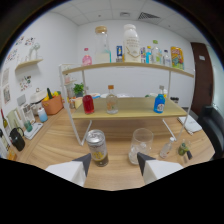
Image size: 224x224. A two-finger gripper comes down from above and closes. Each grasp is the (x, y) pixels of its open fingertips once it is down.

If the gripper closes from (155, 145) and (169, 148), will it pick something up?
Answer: No

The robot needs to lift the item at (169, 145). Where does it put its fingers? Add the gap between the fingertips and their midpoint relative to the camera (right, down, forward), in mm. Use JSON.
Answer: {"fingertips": [[162, 144], [175, 146]], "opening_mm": 58, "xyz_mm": [211, 122, 254]}

